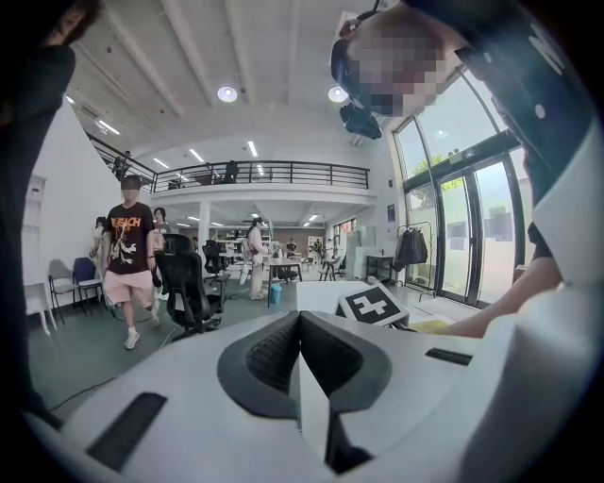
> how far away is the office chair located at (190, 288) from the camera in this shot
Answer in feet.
Approx. 3.3 feet.
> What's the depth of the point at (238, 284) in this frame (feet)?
Approx. 11.7 feet.
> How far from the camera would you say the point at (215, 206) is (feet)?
Approx. 15.7 feet.
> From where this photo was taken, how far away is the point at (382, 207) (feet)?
Approx. 12.4 feet.
